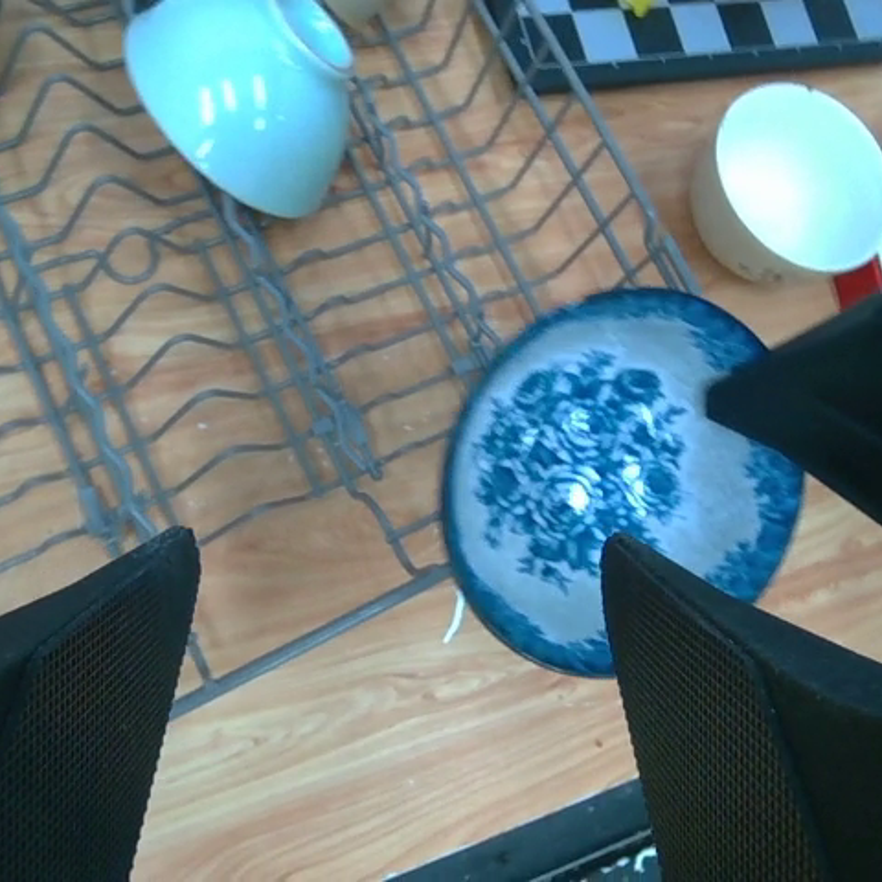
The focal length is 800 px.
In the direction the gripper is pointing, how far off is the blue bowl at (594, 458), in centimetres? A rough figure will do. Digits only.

10

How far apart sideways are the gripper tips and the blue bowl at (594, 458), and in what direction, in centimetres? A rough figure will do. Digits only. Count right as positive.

7

